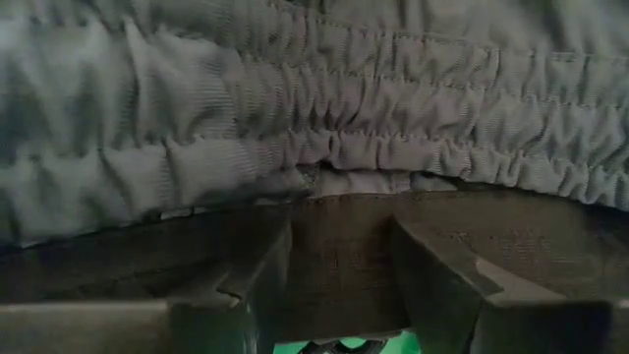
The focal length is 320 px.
According to the camera on the gripper, do we move up or down to point at the garment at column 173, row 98? Use a full sentence.
=> To point right at the garment, the image-frame shift for the gripper is up.
Need depth of the garment from the camera. Use a full sentence.
=> The garment lies at roughly 82 mm from the camera.
Looking at this frame, should the TCP go left to align with the garment?
=> yep
